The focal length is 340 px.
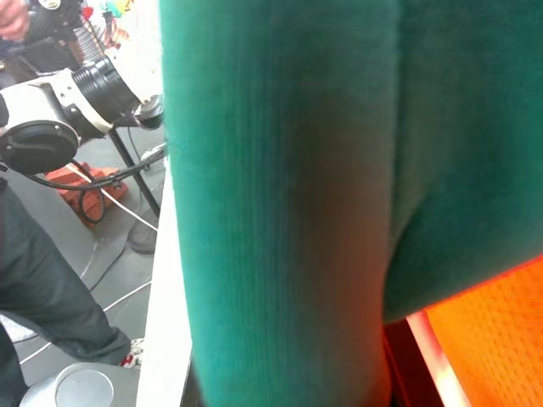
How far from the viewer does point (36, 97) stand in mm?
286

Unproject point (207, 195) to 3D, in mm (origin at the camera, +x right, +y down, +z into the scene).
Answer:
(-11, -1, 62)

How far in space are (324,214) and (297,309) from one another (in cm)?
2.0

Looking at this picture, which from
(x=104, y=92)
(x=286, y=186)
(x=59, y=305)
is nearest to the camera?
(x=286, y=186)

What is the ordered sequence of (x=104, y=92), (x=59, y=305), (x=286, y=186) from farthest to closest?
1. (x=59, y=305)
2. (x=104, y=92)
3. (x=286, y=186)

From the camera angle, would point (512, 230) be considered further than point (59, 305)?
No

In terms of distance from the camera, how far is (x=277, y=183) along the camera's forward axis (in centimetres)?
6.2

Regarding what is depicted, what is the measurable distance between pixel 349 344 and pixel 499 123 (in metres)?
0.053

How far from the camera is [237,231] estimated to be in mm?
63

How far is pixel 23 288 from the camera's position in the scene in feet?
2.280

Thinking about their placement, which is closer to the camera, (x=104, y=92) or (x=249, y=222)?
(x=249, y=222)

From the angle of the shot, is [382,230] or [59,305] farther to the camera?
[59,305]

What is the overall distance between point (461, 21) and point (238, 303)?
0.222 feet

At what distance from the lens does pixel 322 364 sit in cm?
7.0

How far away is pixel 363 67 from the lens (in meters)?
0.059

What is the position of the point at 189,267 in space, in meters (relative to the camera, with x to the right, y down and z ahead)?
(-0.015, 0.013, 0.067)

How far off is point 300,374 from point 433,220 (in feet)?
0.142

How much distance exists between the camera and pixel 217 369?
0.070m

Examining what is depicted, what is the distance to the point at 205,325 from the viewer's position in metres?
0.069

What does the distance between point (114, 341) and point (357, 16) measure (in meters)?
1.179

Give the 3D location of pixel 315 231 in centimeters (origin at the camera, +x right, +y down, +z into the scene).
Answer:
(0.9, 0.5, 6.5)

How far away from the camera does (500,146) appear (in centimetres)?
6.2

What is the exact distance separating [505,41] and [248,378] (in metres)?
0.083
